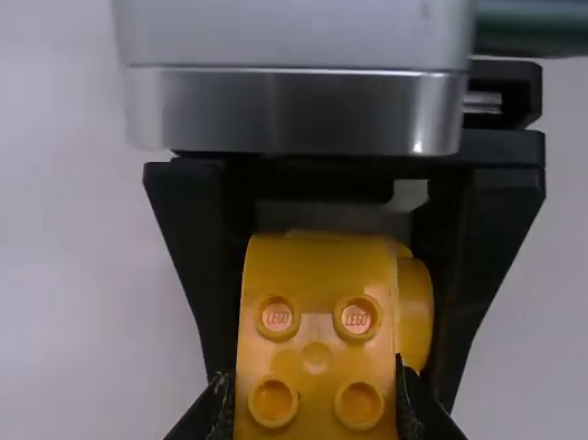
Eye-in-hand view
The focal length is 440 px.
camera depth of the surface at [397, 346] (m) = 0.089
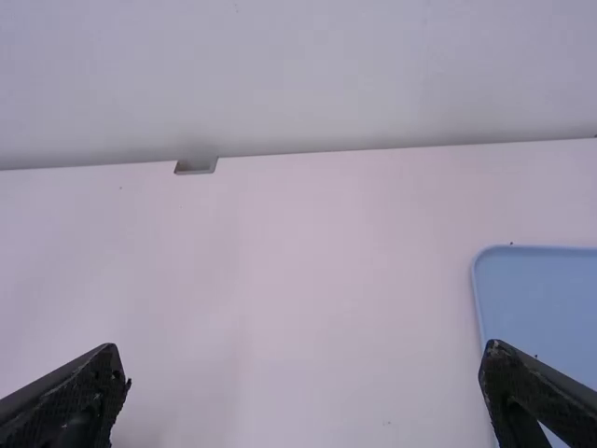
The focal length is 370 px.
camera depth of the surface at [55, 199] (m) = 0.551
